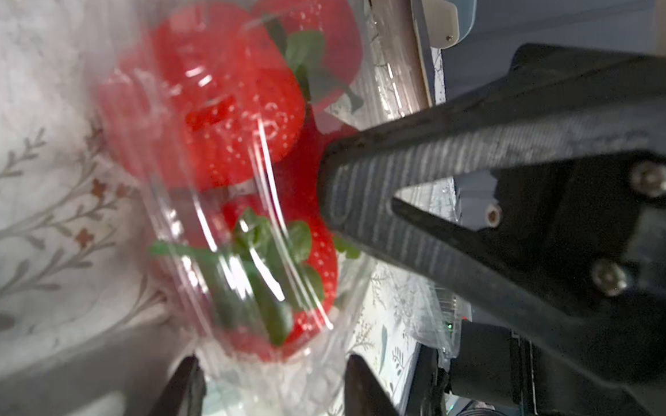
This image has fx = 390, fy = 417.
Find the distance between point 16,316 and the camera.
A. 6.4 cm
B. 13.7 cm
A
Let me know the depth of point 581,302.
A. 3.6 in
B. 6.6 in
A
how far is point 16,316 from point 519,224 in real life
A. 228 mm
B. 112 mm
B
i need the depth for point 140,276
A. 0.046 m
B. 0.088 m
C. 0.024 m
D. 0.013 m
B
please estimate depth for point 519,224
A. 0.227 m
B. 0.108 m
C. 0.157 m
B
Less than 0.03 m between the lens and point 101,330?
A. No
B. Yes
A
